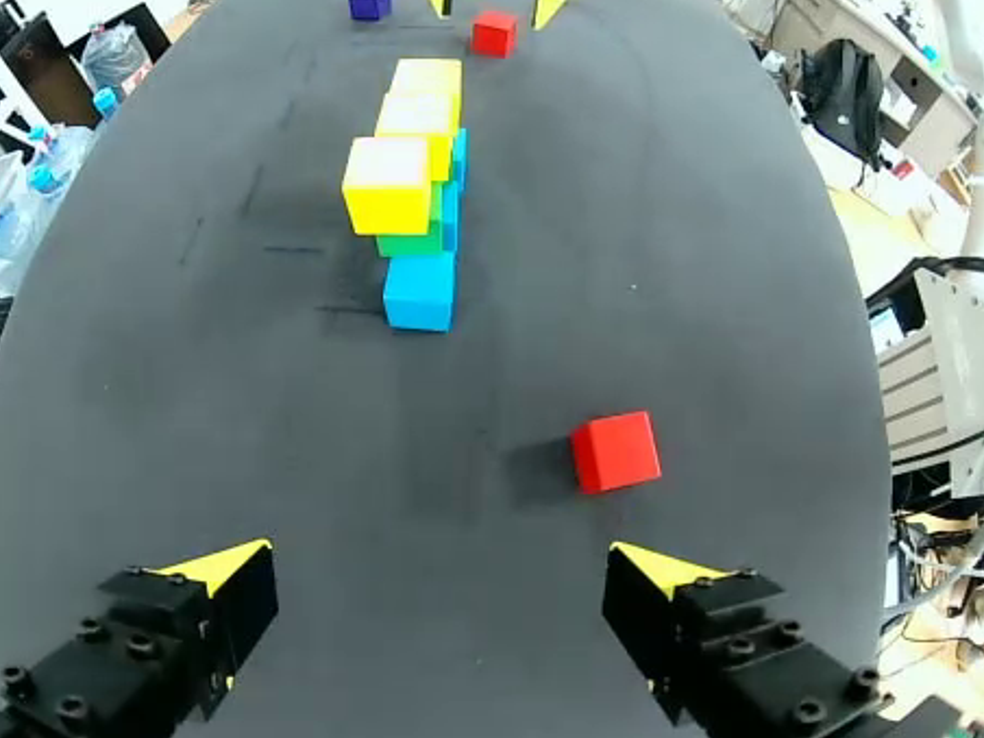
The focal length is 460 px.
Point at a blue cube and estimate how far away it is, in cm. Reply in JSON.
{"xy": [421, 286], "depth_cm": 20.8}
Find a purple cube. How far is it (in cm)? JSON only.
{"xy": [371, 3], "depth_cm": 31.7}
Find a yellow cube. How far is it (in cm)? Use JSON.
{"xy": [386, 186], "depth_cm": 15.7}
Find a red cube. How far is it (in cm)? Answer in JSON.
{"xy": [615, 449], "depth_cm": 18.6}
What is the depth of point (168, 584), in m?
0.07
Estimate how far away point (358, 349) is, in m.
0.23
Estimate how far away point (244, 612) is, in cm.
8.4
